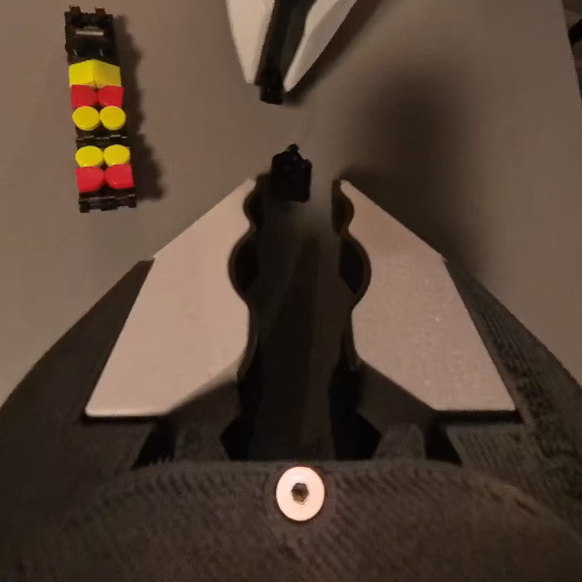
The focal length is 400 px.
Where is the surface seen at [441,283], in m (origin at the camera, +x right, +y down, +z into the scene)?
(0.034, -0.003, 0.089)

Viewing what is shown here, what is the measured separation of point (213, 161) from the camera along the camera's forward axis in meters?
0.147

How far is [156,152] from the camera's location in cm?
14.1

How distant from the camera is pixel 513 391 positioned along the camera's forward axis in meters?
0.069

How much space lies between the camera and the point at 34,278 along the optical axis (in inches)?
5.00

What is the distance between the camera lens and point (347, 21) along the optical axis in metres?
0.171

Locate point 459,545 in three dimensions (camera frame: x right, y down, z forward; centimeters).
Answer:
(2.0, 2.9, 5.1)

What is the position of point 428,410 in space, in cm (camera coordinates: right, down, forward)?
(2.2, 1.8, 6.7)

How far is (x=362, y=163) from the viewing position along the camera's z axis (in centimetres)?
16.6

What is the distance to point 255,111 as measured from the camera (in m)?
0.153

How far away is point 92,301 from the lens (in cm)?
13.1

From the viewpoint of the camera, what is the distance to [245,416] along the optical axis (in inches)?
5.54
